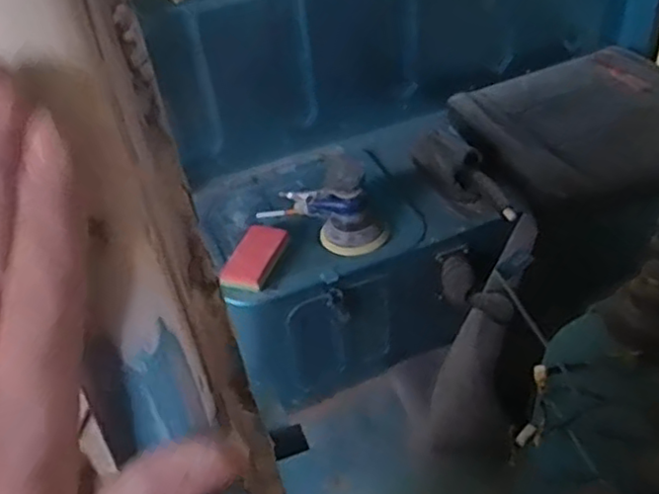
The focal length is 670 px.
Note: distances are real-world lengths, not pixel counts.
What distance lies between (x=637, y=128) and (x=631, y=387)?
1.908ft

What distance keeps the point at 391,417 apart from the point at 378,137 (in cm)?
56.3

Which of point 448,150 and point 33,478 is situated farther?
point 448,150

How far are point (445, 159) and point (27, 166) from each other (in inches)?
41.35

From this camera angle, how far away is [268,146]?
4.349 ft

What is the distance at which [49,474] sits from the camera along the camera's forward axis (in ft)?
0.602

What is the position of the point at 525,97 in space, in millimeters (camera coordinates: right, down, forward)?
(383, -293, 1302)

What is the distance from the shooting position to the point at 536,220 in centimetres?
112.7

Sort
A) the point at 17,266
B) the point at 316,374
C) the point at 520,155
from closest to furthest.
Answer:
the point at 17,266 < the point at 520,155 < the point at 316,374

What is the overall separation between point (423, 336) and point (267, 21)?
64.0cm

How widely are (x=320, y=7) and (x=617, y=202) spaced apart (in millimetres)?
639

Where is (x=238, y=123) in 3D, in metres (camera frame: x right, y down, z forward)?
(-0.172, -0.235, 1.270)

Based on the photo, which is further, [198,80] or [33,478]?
[198,80]

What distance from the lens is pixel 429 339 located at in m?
1.242

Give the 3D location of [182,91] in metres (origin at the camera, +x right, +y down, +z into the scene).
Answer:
(-0.258, -0.273, 1.178)

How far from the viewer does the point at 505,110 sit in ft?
4.146

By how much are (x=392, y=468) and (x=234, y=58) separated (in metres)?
0.775

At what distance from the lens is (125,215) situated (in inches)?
6.83

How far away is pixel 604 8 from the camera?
1451 millimetres

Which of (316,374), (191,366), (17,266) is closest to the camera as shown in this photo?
(17,266)

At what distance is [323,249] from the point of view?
1.150 metres

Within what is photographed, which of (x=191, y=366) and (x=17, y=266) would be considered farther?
(x=191, y=366)

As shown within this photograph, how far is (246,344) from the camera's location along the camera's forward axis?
1.115m
